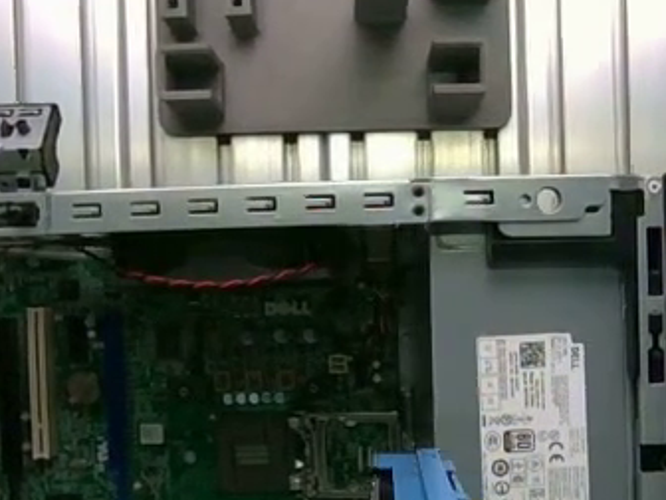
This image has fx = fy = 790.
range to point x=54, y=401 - 45 centimeters
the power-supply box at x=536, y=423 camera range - 30 centimeters
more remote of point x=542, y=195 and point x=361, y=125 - Point x=361, y=125
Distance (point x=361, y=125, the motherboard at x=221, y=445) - 20 centimeters
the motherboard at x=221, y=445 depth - 45 centimeters
